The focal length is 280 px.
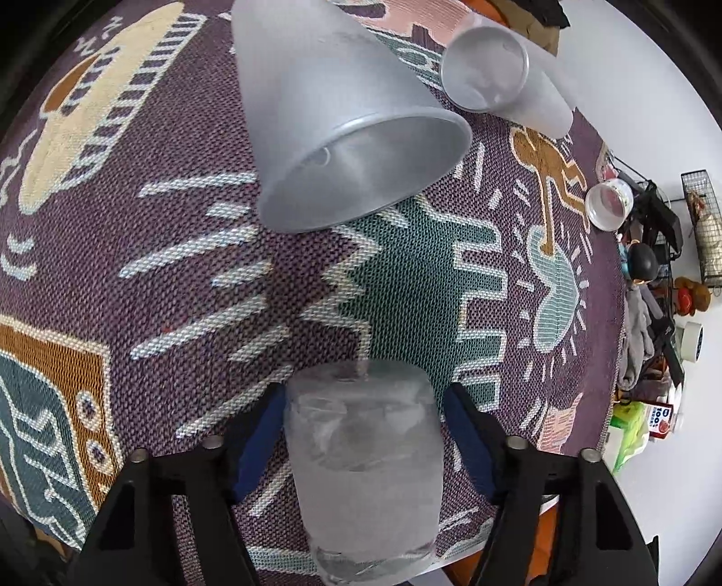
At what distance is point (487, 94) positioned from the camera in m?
0.142

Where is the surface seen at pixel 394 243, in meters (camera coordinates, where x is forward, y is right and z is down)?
(0.150, 0.017, -0.039)

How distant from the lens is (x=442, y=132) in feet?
0.267

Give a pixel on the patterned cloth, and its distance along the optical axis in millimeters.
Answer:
(180,279), 109 millimeters

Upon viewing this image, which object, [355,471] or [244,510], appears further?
[244,510]

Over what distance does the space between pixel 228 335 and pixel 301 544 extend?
0.458ft

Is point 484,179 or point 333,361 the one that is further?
point 484,179

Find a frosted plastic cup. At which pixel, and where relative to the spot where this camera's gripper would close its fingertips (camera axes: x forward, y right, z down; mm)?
(365, 468), offset (-52, 1, 14)

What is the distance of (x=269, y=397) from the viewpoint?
9.8 centimetres

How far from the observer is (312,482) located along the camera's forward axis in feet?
0.268

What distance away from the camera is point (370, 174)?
125mm

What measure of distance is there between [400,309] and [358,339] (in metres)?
0.029

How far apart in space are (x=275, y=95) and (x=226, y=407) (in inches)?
5.22

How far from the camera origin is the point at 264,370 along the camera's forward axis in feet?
0.408

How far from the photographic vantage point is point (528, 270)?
196mm

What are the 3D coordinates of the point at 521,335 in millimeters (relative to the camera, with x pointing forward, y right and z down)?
(192, 124, 17)

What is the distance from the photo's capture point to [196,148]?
108 millimetres

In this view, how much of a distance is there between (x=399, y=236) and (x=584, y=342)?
0.835 ft

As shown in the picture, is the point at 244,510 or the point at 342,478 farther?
the point at 244,510
